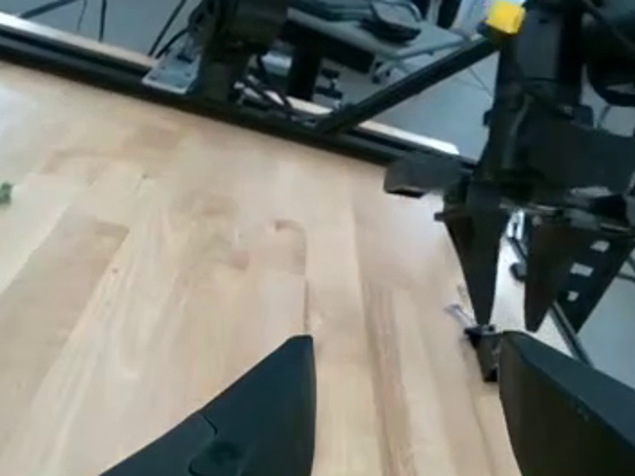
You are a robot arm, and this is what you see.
Operator: Quick one: lateral offset from the jaws to the tiny black clip at (483, 350), in inches? Round it.
Robot: 4 right
Operator: How far is it, along the gripper's heading, from the fingertips to the tiny black clip at (483, 350), in inches? Round it.
Robot: 12
